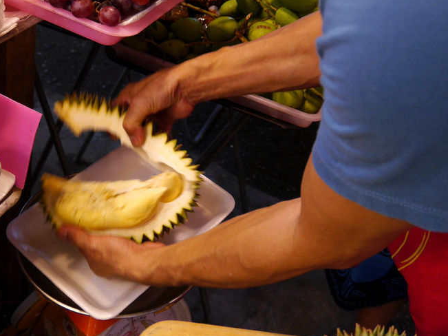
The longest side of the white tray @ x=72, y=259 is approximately 22.3 cm.
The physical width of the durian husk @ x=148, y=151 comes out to 16.6 cm.
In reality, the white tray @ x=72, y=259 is 15.3 cm wide.
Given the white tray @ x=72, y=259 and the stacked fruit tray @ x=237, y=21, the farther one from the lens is the stacked fruit tray.
